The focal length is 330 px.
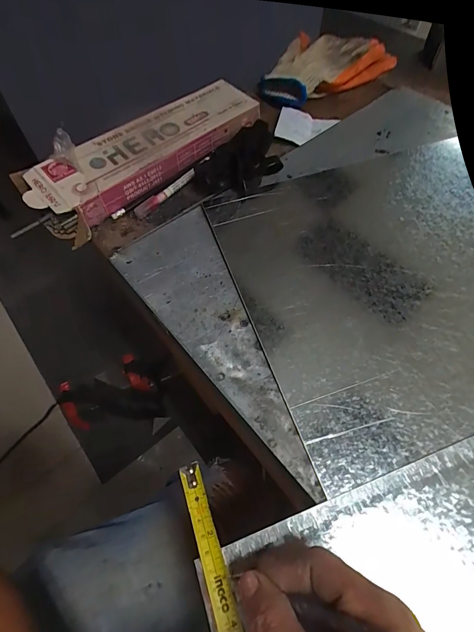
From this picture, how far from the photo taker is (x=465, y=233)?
0.375 metres

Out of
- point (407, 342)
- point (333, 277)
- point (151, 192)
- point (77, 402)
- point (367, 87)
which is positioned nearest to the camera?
point (407, 342)

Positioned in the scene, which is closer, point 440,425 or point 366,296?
point 440,425

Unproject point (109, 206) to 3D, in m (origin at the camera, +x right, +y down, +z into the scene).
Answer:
(-0.156, -0.134, 0.404)

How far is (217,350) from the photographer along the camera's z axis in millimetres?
311

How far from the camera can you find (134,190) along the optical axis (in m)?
0.415

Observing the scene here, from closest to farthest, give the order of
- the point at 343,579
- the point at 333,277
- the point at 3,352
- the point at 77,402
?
the point at 343,579 < the point at 333,277 < the point at 77,402 < the point at 3,352

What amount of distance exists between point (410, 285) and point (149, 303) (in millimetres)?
268

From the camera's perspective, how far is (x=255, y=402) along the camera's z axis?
0.933 feet

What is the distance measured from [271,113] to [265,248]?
25.9cm

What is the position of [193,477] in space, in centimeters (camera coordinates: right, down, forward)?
(-3.3, 12.3, 25.3)

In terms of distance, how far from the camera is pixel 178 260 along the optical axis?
1.216ft

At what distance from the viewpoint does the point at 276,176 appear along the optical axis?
43.3 centimetres

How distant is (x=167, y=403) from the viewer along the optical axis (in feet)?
3.418

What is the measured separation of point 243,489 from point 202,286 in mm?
254

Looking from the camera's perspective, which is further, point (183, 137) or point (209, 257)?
point (183, 137)

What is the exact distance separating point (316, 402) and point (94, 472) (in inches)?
32.37

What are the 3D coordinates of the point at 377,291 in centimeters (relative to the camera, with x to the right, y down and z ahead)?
(14.3, -2.5, 33.8)

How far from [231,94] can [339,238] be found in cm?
28.4

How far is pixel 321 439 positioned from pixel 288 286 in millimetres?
150

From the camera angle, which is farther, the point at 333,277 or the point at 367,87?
the point at 367,87

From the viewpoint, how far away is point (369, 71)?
0.552 m

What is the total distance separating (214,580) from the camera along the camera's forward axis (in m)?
0.222
